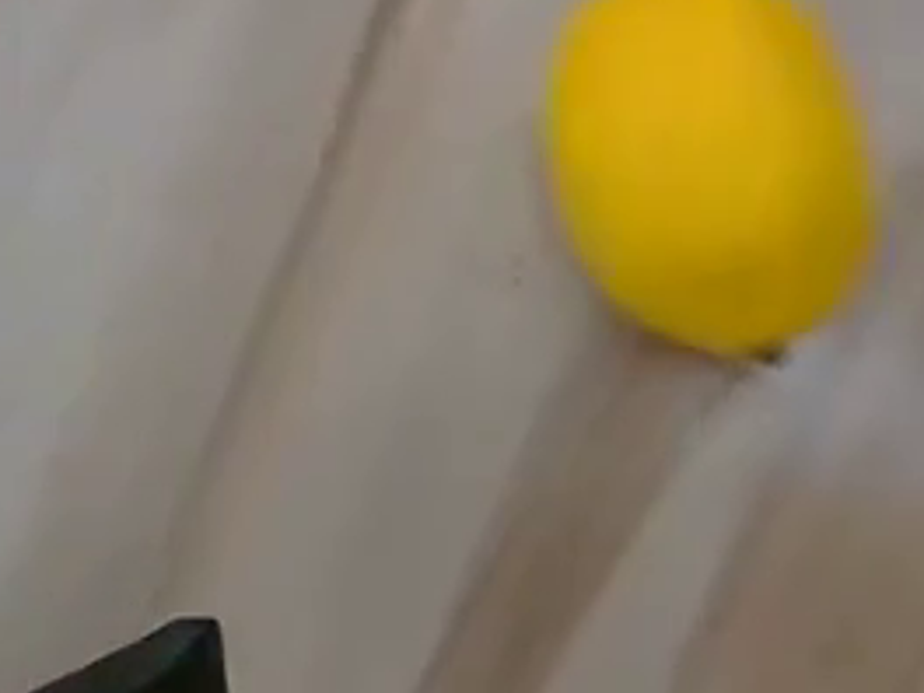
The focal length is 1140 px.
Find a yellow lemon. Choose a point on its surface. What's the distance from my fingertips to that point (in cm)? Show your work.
Where the fingertips would meet: at (647, 668), depth ≈ 11.0 cm
Yellow lemon: at (708, 141), depth ≈ 16.8 cm
Ahead = object depth - fingertip depth = 16.8 - 11.0 = 5.8 cm
Right of the fingertips ≈ 1.5 cm
Down from the fingertips ≈ -6.8 cm
Distance = √(ahead² + right² + down²) = √(5.8² + 1.5² + (-6.8)²) = 9.1 cm
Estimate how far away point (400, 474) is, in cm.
21.9
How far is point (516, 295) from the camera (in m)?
0.217
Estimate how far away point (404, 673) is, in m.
0.219
